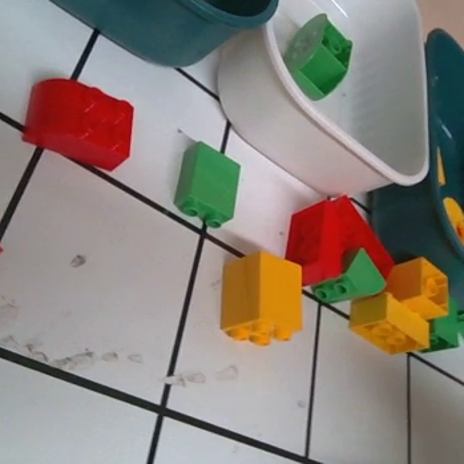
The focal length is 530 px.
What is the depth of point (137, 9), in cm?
27.0
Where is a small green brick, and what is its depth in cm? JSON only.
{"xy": [206, 190], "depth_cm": 29.3}
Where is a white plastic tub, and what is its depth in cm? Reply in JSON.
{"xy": [366, 118], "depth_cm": 43.8}
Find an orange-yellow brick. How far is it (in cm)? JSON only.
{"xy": [263, 301], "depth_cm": 27.2}
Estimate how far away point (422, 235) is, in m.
0.373
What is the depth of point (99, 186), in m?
0.266
